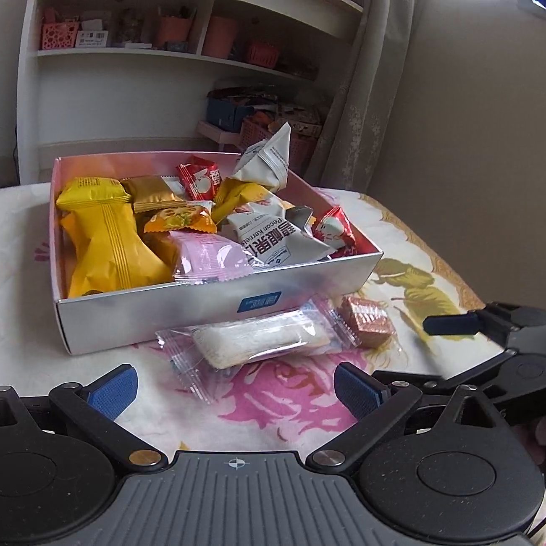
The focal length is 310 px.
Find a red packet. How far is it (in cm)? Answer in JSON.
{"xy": [199, 177], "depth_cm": 27.9}
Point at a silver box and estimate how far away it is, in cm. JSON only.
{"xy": [124, 317], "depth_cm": 16.3}
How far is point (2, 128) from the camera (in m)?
0.702
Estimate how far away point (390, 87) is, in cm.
72.0
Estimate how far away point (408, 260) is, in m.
0.364
